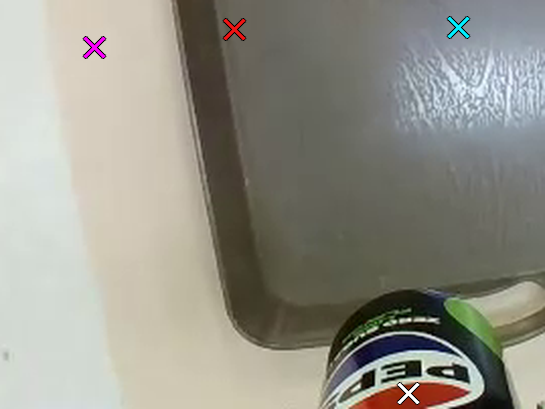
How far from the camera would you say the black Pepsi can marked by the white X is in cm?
13.5
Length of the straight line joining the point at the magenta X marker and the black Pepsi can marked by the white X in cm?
36.0
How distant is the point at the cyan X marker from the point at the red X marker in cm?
12.9
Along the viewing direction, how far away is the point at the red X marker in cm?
42.1
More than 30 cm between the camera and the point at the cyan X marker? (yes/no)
yes
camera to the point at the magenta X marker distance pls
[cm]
44.0
